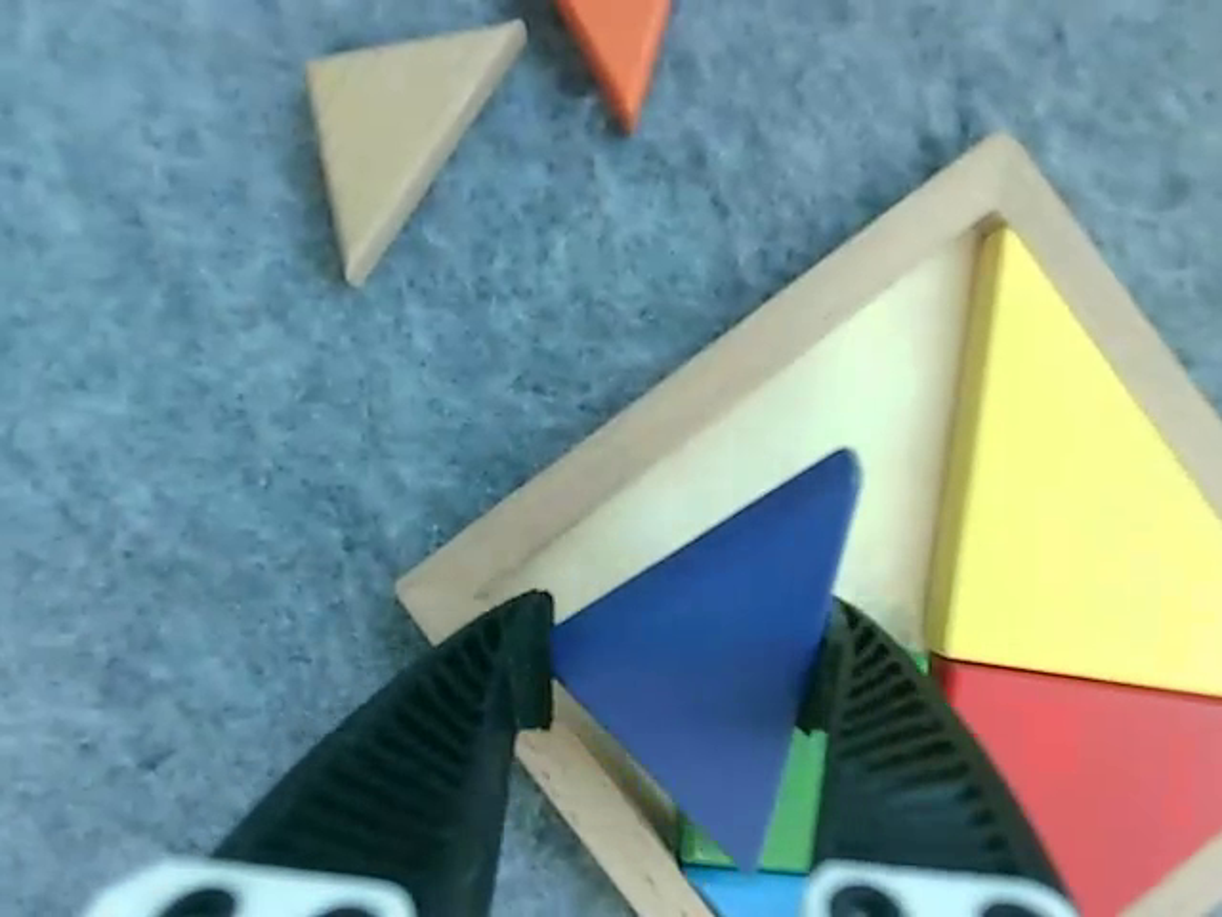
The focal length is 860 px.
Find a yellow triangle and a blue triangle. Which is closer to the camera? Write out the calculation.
Yellow triangle: pixel (396, 106), depth ≈ 13.8 cm
Blue triangle: pixel (690, 660), depth ≈ 11.4 cm
Depths: 11.4 < 13.8
Closer: blue triangle
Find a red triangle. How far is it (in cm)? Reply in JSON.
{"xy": [617, 33], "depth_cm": 13.8}
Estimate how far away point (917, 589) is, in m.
0.15
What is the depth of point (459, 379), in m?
0.15
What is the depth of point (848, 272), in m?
0.14
